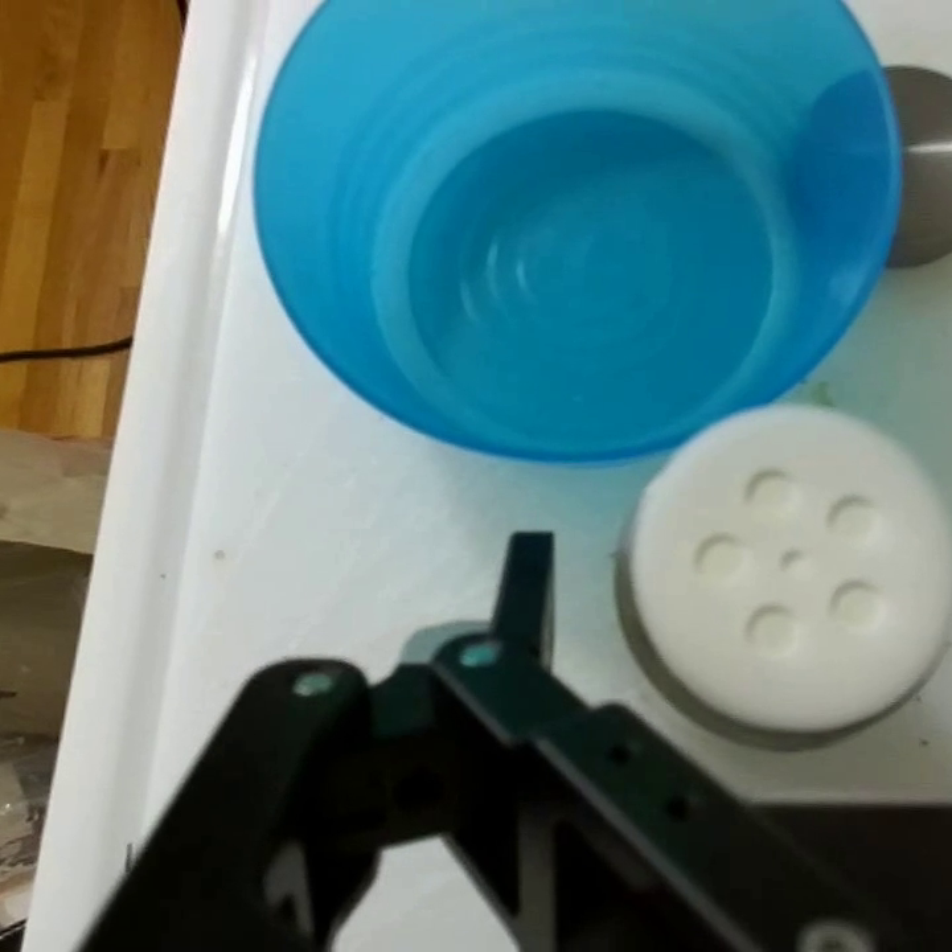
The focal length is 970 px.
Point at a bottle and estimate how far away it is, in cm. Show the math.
Pixel: (793, 569)
Edge pixels: (719, 423), (868, 719)
Span in pixels = √((868 - 719)² + (719 - 423)²) = 331 px
Real span ≈ 3.9 cm
Depth = focal length × real span / span in pixels = 970 × 3.9 / 331 = 11.4 cm
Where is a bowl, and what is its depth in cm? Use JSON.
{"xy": [332, 253], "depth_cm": 19.9}
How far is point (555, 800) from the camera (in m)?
0.092
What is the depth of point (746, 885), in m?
0.075
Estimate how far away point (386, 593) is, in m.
0.207
